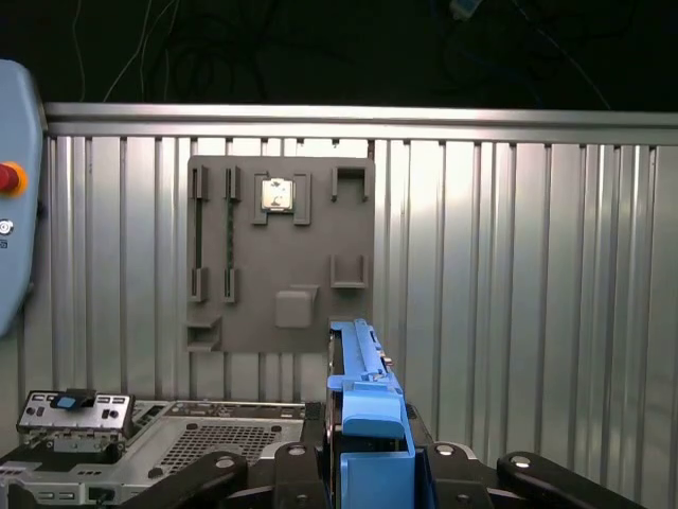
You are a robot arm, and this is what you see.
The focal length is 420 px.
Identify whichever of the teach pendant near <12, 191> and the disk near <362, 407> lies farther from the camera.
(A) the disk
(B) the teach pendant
(B)
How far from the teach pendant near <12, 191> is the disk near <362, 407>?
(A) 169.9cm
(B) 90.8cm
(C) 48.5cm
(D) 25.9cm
(C)
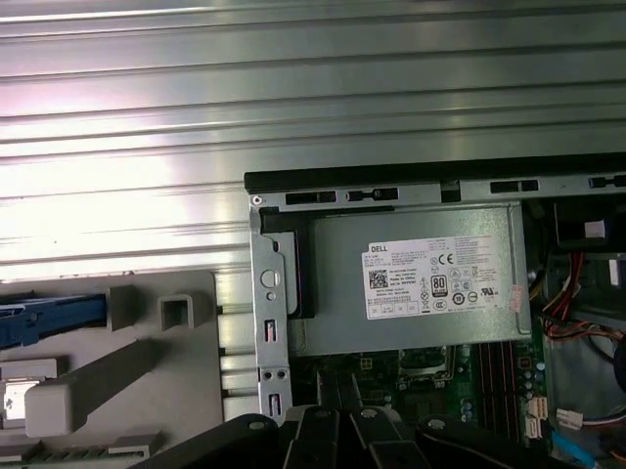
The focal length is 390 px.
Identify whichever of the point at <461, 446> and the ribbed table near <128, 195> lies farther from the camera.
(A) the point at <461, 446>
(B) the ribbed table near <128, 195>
(B)
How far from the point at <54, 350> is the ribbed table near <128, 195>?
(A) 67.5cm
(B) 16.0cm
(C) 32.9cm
(B)
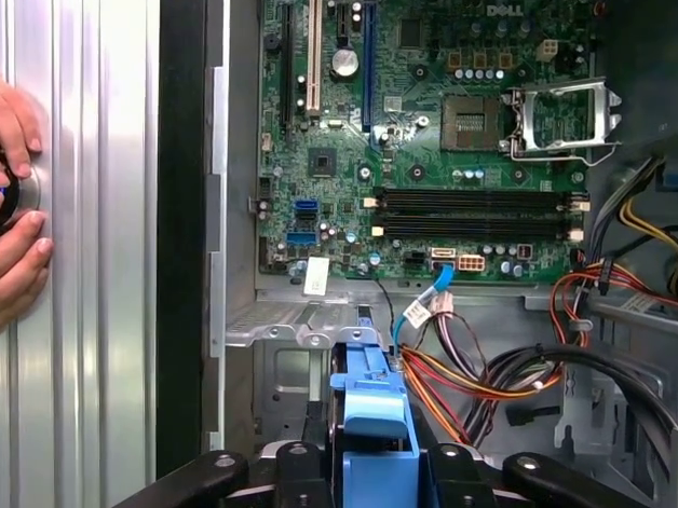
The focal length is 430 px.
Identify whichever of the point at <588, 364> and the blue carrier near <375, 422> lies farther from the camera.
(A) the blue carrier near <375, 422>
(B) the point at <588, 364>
(B)
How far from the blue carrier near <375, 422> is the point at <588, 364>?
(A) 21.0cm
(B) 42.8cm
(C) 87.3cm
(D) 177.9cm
(A)
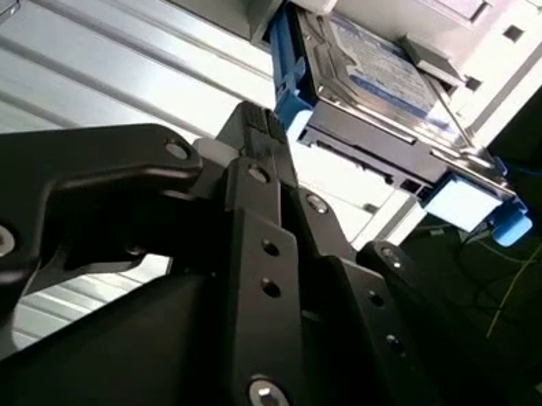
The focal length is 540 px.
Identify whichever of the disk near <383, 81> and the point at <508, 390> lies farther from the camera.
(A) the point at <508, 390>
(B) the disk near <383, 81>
(B)
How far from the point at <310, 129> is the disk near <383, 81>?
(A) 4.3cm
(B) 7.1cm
(B)
